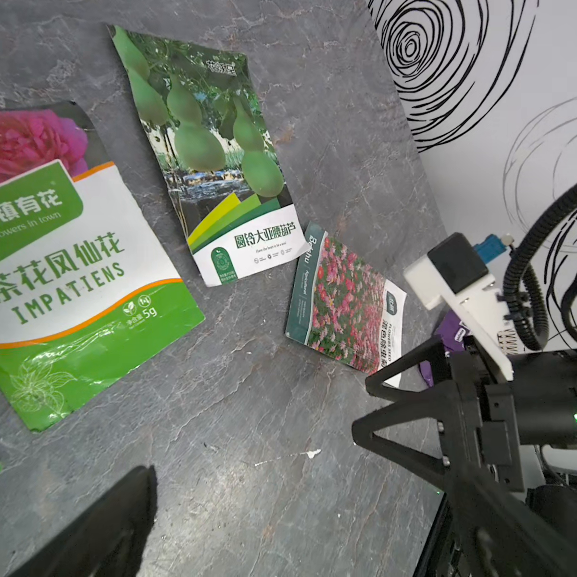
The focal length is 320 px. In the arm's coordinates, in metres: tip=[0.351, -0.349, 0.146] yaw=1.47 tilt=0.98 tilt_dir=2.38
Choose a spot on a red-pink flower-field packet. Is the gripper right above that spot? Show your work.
Red-pink flower-field packet: pixel (345, 305)
Spot straight below the gripper: (146, 427)
Gap right in the image ≈ 0.183 m
Gap up in the image ≈ 0.095 m
Image right, in the arm's axes = (cos(yaw), sin(yaw)) = (cos(1.47), sin(1.47)) = (0.101, 0.995)
Image up, in the arm's axes = (-sin(yaw), cos(yaw)) = (-0.995, 0.101)
Move = gap right × image right + gap up × image up = 0.183 × (0.101, 0.995) + 0.095 × (-0.995, 0.101) = (-0.076, 0.192) m
Goal = tip + move = (0.351, -0.349) + (-0.076, 0.192) = (0.275, -0.157) m
Distance to move = √((-0.076)² + 0.192²) = 0.206 m
Lined up (within 0.02 m)? 0.206 ≥ 0.02, so no
